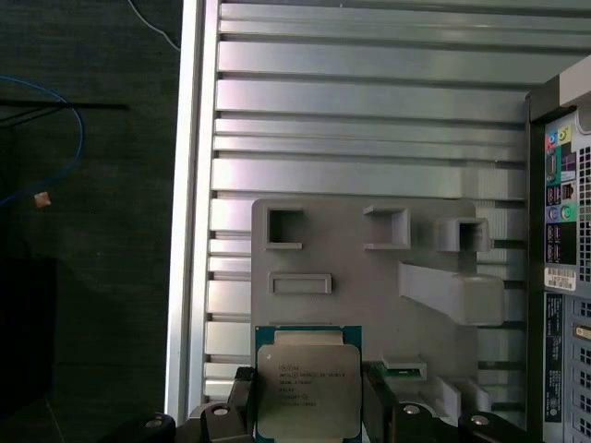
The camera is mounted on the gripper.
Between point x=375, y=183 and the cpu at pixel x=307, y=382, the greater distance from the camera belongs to point x=375, y=183.
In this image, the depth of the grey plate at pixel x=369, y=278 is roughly 349mm.
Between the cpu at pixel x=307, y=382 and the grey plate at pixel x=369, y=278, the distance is 217mm.
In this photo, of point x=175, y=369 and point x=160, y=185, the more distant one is point x=160, y=185.
